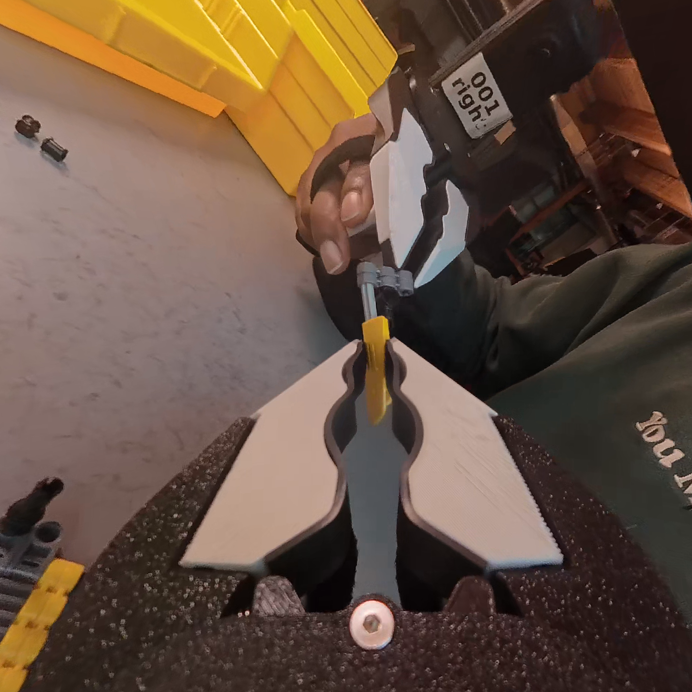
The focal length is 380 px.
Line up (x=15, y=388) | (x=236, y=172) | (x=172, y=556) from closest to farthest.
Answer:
(x=172, y=556) → (x=15, y=388) → (x=236, y=172)

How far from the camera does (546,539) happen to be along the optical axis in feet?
0.201

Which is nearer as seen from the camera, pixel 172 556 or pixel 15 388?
pixel 172 556

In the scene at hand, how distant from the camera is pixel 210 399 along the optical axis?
0.186 meters

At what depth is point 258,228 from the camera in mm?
328

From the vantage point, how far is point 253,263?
0.288 meters

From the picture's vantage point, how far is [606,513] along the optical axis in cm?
6.5

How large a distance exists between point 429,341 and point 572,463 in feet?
0.572

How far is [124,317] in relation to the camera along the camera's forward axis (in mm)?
182

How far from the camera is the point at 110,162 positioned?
0.244 meters

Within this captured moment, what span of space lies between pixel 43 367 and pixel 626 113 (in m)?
6.708

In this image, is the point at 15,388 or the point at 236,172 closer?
the point at 15,388

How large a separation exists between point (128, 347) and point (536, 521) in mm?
169

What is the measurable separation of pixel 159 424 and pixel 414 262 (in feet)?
0.417

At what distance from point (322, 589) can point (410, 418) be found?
109 mm

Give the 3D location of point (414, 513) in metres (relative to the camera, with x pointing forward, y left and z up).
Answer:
(0.068, -0.013, -0.032)

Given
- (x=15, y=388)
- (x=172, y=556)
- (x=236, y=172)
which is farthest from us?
(x=236, y=172)

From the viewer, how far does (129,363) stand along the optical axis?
0.169m

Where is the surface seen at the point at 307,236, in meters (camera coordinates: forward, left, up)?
(0.258, 0.022, 0.068)

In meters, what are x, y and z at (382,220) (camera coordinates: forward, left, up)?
(0.165, -0.017, 0.051)

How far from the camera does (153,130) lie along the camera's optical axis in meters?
0.299

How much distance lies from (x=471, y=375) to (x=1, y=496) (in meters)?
0.365
